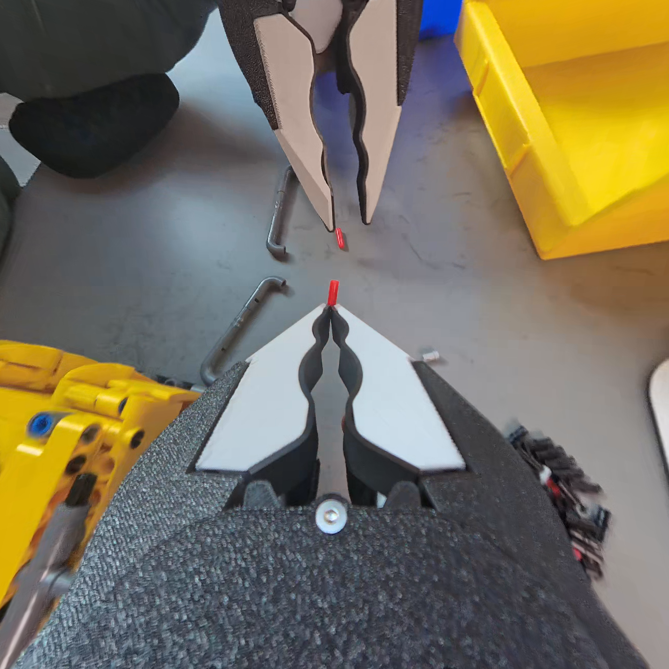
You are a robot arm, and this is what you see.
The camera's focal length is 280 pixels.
The spot at pixel (306, 312) sits 198mm from the camera.
Straight-line distance, the spot at pixel (78, 48) to the spot at pixel (306, 312): 262mm.
Of the spot at pixel (41, 254) and the spot at pixel (14, 381), the more remote from the camera is the spot at pixel (41, 254).
Of the spot at pixel (70, 436) and the spot at pixel (500, 110), the one farther from the camera is the spot at pixel (500, 110).
